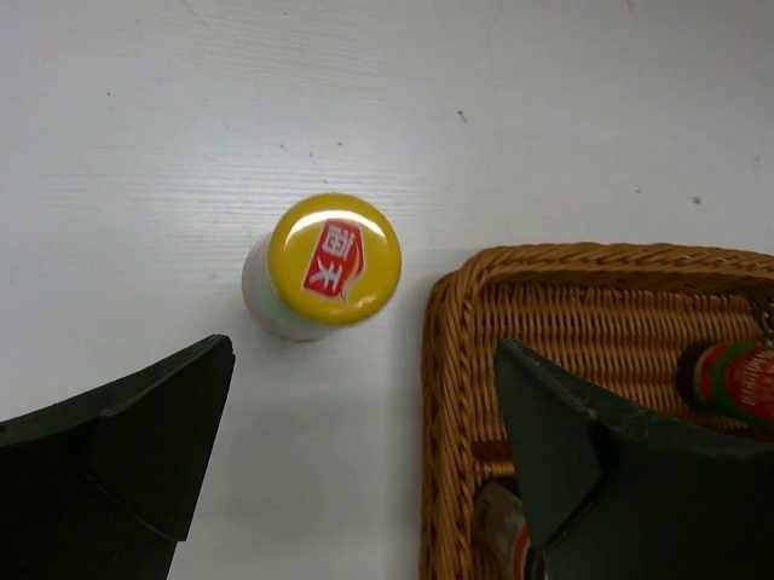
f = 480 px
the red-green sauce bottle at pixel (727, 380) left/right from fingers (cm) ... 23.8 to the right
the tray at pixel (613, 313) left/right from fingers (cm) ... 17.6 to the right
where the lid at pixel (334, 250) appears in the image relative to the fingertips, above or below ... above
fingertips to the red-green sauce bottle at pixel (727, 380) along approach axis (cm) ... 7.4
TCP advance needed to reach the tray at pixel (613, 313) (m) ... 0.126
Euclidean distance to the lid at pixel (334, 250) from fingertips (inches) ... 1.8
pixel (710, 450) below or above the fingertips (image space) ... below
